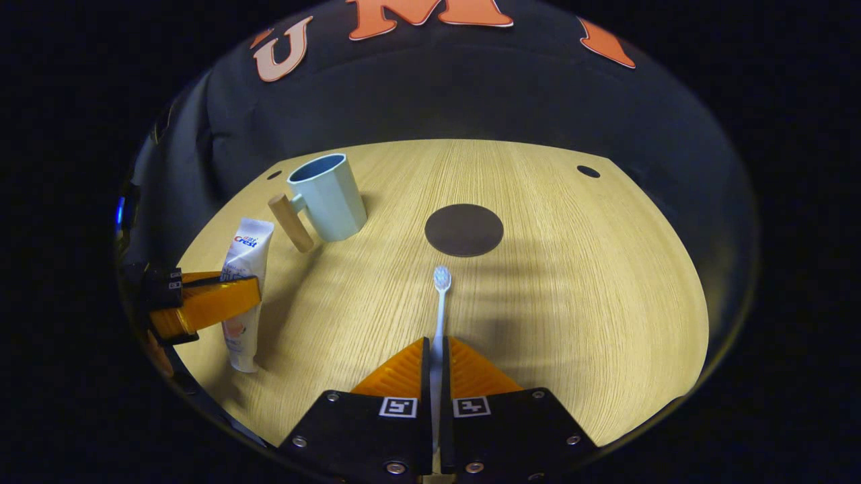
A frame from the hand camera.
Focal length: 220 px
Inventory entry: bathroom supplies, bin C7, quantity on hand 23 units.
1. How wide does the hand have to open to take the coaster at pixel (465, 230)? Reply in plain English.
Width-wise, the coaster at pixel (465, 230) comes in at 93 mm.
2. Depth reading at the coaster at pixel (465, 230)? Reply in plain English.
In camera coordinates, the coaster at pixel (465, 230) has a depth of 249 mm.
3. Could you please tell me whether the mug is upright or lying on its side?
Upright
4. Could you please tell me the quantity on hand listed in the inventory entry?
23 units
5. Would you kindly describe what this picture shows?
Two grippers with orange fingers hold a toothbrush and a Crest toothpaste tube over a wooden table, with a light blue mug and a dark round disc nearby.
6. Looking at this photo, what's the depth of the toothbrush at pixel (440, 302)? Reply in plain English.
In this image, the depth of the toothbrush at pixel (440, 302) is roughly 174 mm.
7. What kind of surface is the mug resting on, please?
A light wood-grain tabletop
